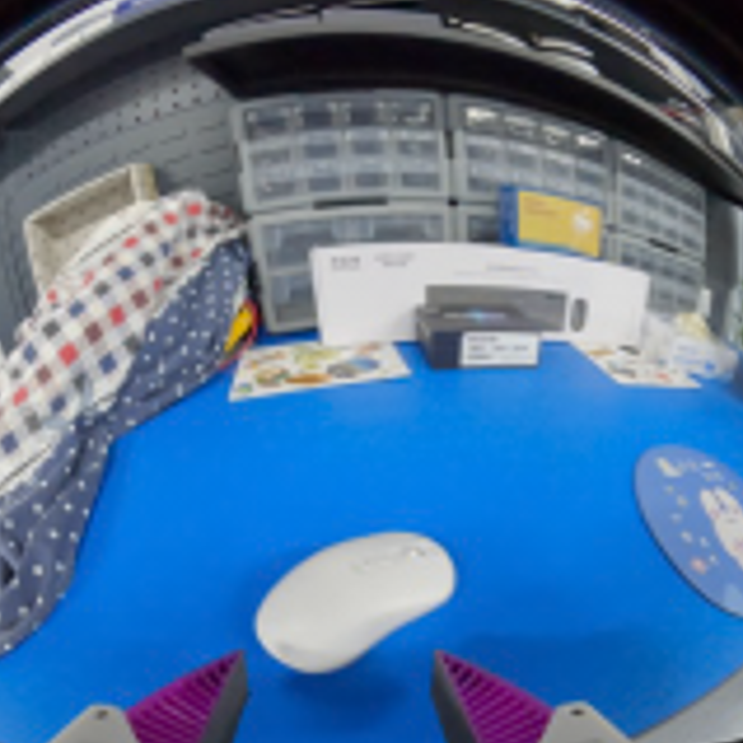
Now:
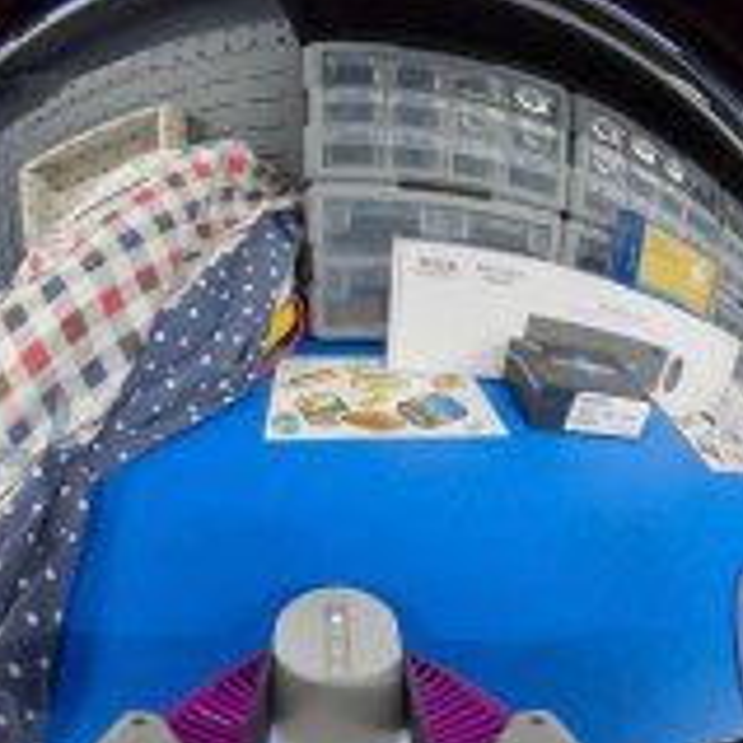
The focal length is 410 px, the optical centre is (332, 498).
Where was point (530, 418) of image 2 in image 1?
[430, 361]
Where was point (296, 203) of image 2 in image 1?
[242, 232]
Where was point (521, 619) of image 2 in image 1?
[401, 477]
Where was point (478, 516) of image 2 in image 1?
[377, 423]
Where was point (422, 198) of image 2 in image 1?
[334, 213]
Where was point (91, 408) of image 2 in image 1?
[107, 387]
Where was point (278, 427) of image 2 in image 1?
[238, 392]
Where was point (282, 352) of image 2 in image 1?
[244, 345]
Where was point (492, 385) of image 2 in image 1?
[407, 346]
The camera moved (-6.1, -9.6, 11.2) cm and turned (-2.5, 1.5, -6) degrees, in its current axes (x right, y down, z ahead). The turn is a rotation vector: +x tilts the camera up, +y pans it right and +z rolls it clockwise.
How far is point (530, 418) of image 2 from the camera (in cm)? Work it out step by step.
In image 1: (430, 361)
Lens distortion: too large to triangulate
Depth by eye: about 34.0 cm
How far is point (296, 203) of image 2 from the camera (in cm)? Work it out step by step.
In image 1: (242, 232)
Lens distortion: too large to triangulate
Depth by eye: about 35.3 cm
